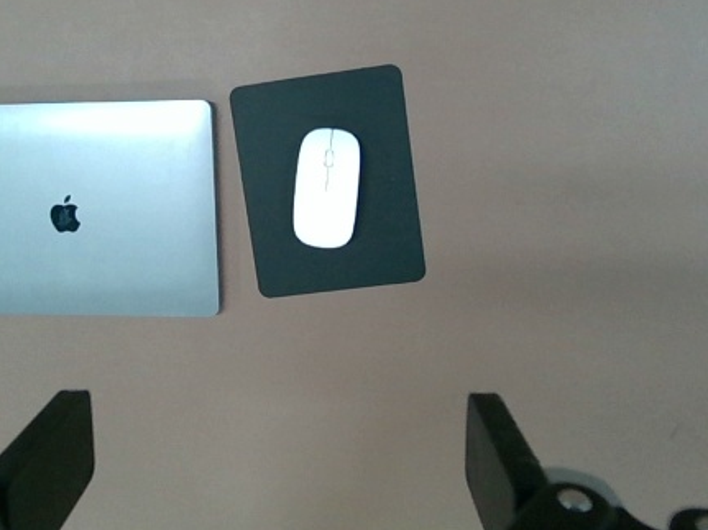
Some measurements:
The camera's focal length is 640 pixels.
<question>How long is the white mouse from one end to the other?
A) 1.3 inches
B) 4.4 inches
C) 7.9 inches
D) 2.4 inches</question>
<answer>B)</answer>
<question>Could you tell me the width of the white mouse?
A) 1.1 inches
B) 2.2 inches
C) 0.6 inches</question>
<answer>B)</answer>
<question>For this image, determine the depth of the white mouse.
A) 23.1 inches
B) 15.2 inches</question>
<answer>A)</answer>
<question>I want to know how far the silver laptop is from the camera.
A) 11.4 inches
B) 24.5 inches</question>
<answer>B)</answer>
